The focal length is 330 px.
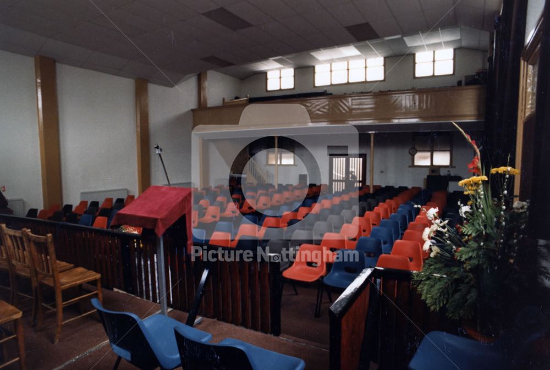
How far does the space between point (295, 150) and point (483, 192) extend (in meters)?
14.8

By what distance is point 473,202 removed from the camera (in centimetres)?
227

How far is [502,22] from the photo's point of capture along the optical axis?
6090mm

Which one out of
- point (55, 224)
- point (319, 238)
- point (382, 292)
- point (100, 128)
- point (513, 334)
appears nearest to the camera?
point (513, 334)

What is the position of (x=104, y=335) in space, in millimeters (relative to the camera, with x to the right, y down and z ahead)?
(-1702, 1496, 3326)

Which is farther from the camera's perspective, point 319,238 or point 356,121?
point 356,121

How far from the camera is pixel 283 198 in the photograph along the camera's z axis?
9.98m

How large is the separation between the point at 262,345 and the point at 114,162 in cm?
1053

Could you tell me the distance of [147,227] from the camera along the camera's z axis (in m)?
3.00

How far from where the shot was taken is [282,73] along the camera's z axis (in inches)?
688

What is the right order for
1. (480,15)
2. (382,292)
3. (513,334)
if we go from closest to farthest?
(513,334), (382,292), (480,15)

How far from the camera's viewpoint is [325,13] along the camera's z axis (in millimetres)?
8805

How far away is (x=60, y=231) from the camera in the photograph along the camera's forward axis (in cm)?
472

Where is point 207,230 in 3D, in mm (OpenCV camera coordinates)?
(-1391, 924, 6836)

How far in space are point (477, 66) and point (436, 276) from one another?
14.5 meters

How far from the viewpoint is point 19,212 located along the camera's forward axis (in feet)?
29.7

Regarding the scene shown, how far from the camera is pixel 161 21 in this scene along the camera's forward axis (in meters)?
8.77

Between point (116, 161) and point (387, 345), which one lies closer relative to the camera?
point (387, 345)

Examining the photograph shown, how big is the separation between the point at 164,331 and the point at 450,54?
15758mm

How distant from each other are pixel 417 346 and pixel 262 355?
52.9 inches

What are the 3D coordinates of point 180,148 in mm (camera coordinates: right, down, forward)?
(-4095, -1600, 14492)

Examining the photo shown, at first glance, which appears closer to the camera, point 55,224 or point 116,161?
point 55,224

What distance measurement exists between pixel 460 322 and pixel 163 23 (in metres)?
9.38
